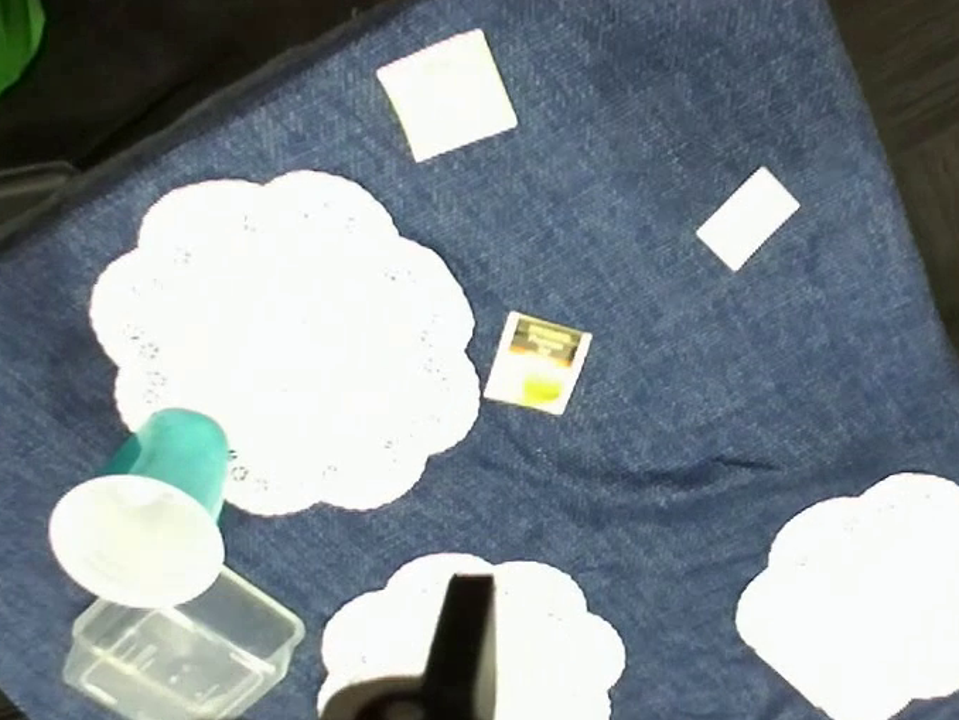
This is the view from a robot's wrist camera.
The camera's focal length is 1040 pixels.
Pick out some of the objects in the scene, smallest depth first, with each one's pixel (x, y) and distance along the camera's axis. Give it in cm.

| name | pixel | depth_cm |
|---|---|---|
| white square paper | [447, 95] | 61.8 |
| teal and white cup | [142, 532] | 64.8 |
| white square paper | [761, 205] | 67.0 |
| white paper doily | [327, 344] | 69.3 |
| small printed card | [538, 364] | 71.4 |

